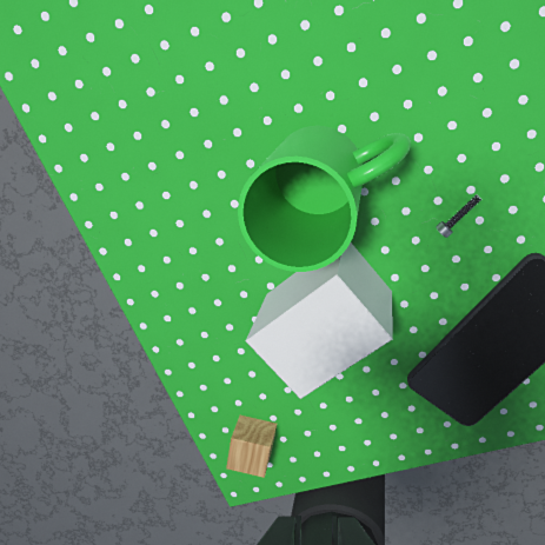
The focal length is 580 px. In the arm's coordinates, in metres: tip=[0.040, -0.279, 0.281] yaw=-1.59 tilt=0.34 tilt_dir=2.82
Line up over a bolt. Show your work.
Bolt: pixel (457, 217)
Where the gripper would land: (362, 202)
Error right in the image ≈ 0.067 m
Error up in the image ≈ -0.007 m
Image right, in the arm's axes = (cos(yaw), sin(yaw)) = (cos(-1.59), sin(-1.59)) = (-0.019, -1.000)
Image up, in the arm's axes = (-sin(yaw), cos(yaw)) = (1.000, -0.019)
Move = error right · image right + error up · image up = 0.067 · (-0.019, -1.000) + (-0.007) · (1.000, -0.019) = (-0.008, -0.067) m
Target = tip + move = (0.040, -0.279) + (-0.008, -0.067) = (0.032, -0.346) m
Length of the move = √((-0.008)² + (-0.067)²) = 0.067 m
Lined up to begin with (within 0.02 m)? 0.067 ≥ 0.02, so no
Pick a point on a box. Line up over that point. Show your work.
Box: pixel (323, 321)
Where the gripper would land: (362, 202)
Error right in the image ≈ -0.020 m
Error up in the image ≈ -0.059 m
Image right, in the arm's axes = (cos(yaw), sin(yaw)) = (cos(-1.59), sin(-1.59)) = (-0.019, -1.000)
Image up, in the arm's axes = (-sin(yaw), cos(yaw)) = (1.000, -0.019)
Move = error right · image right + error up · image up = -0.020 · (-0.019, -1.000) + (-0.059) · (1.000, -0.019) = (-0.059, 0.021) m
Target = tip + move = (0.040, -0.279) + (-0.059, 0.021) = (-0.019, -0.258) m
Length of the move = √((-0.059)² + 0.021²) = 0.063 m
Lined up to begin with (within 0.02 m)? 0.063 ≥ 0.02, so no
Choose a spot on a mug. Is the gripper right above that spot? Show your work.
Mug: pixel (308, 198)
Where the gripper would land: (362, 202)
Error right in the image ≈ -0.038 m
Error up in the image ≈ 0.002 m
Image right, in the arm's axes = (cos(yaw), sin(yaw)) = (cos(-1.59), sin(-1.59)) = (-0.019, -1.000)
Image up, in the arm's axes = (-sin(yaw), cos(yaw)) = (1.000, -0.019)
Move = error right · image right + error up · image up = -0.038 · (-0.019, -1.000) + 0.002 · (1.000, -0.019) = (0.003, 0.038) m
Target = tip + move = (0.040, -0.279) + (0.003, 0.038) = (0.043, -0.241) m
Length of the move = √(0.003² + 0.038²) = 0.038 m
Lined up (within 0.02 m)? 0.038 ≥ 0.02, so no
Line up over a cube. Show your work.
Cube: pixel (251, 446)
Where the gripper would land: (362, 202)
Error right in the image ≈ -0.082 m
Error up in the image ≈ -0.202 m
Image right, in the arm's axes = (cos(yaw), sin(yaw)) = (cos(-1.59), sin(-1.59)) = (-0.019, -1.000)
Image up, in the arm's axes = (-sin(yaw), cos(yaw)) = (1.000, -0.019)
Move = error right · image right + error up · image up = -0.082 · (-0.019, -1.000) + (-0.202) · (1.000, -0.019) = (-0.200, 0.086) m
Target = tip + move = (0.040, -0.279) + (-0.200, 0.086) = (-0.160, -0.193) m
Length of the move = √((-0.200)² + 0.086²) = 0.218 m
Lined up to begin with (within 0.02 m)? 0.218 ≥ 0.02, so no
